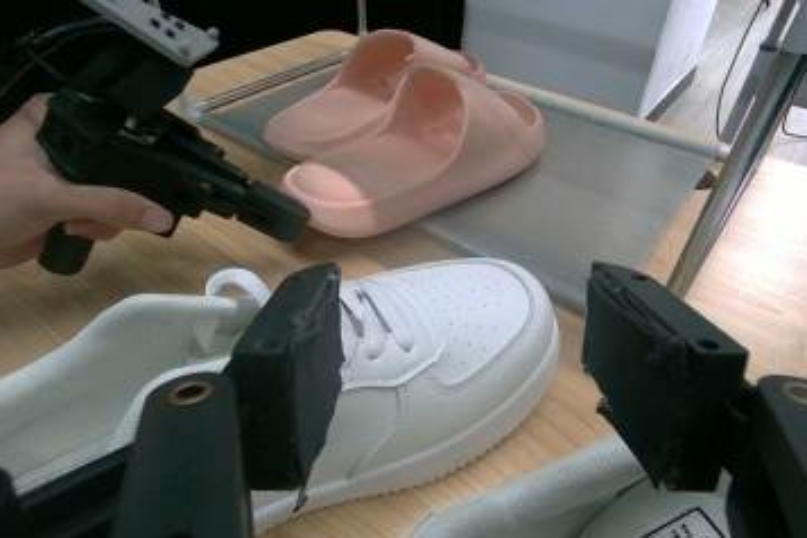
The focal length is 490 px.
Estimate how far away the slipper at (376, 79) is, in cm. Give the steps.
Physical size ≈ 18.2 cm
Edge pixels: (266, 130), (445, 49)
Size in the image = √((445 − 266)² + (130 − 49)²) = 196 px
Distance from the camera = focal length × physical size / size in the image = 490 × 18.2 / 196 = 45.5 cm
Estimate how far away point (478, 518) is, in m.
0.138
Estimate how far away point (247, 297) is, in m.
0.185
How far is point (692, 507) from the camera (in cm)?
15.9
